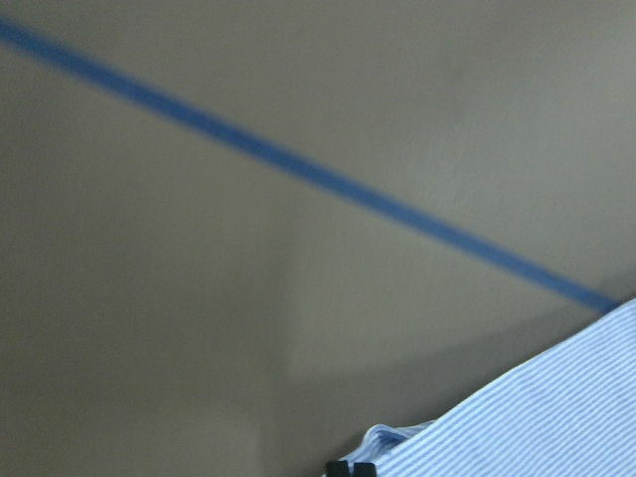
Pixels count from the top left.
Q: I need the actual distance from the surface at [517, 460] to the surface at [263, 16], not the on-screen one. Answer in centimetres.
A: My estimate is 23.4 centimetres.
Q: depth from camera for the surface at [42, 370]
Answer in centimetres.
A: Roughly 17.1 centimetres from the viewpoint.
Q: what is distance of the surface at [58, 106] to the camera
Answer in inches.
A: It's 7.6 inches away.
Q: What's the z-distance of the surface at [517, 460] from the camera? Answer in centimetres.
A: Somewhere near 19.1 centimetres.
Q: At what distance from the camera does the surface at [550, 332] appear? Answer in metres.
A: Looks like 0.236 metres.
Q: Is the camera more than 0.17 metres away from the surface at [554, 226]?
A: Yes.
